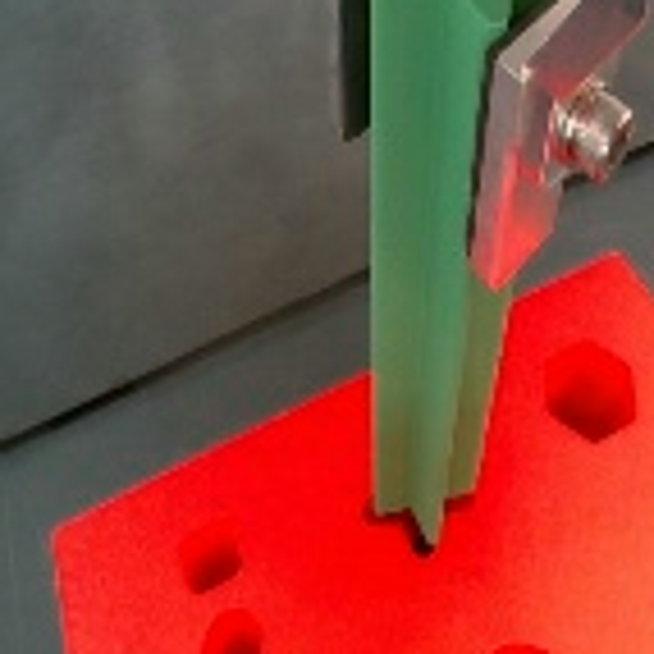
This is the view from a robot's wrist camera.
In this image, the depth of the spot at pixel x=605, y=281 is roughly 28.2 cm.
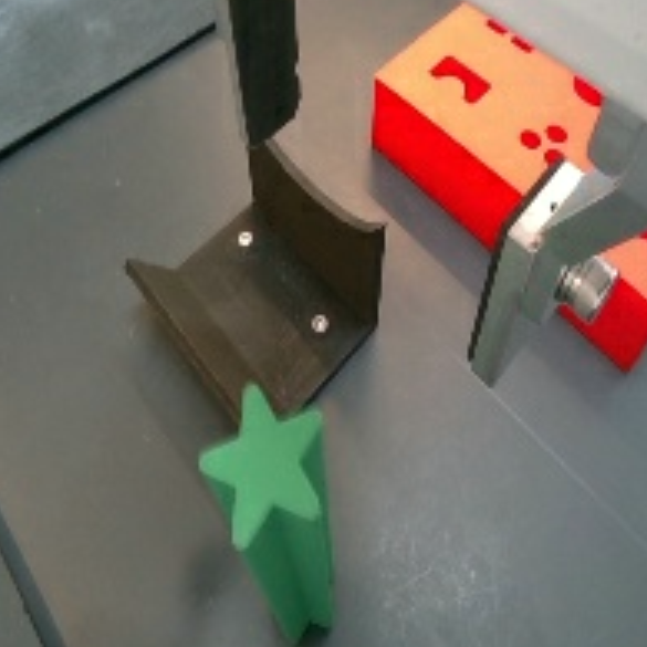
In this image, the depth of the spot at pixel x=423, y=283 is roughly 36.0 cm.
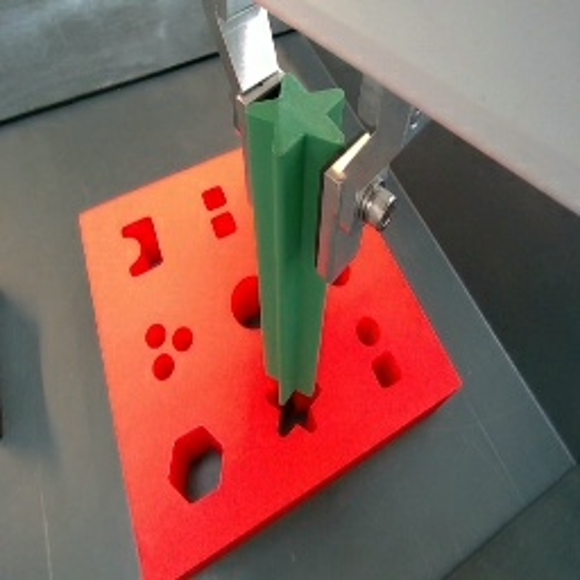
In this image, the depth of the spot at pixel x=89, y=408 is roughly 28.8 cm.
